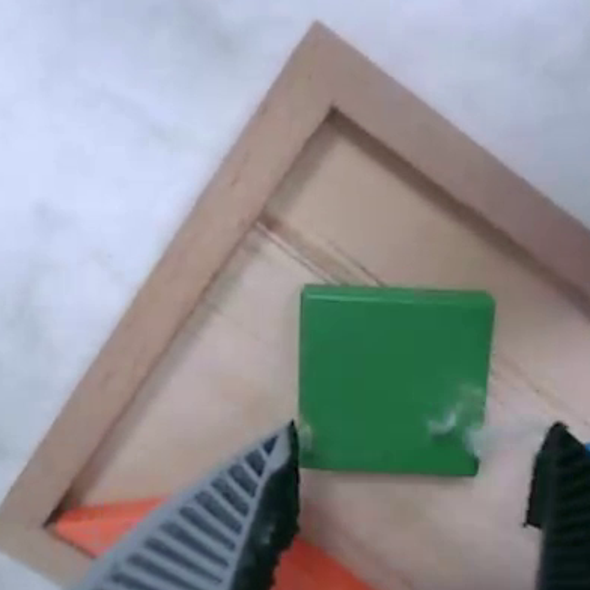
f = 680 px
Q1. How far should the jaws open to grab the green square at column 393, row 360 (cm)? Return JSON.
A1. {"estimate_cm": 3.6}

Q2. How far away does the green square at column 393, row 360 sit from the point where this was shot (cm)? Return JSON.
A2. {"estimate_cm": 13.2}

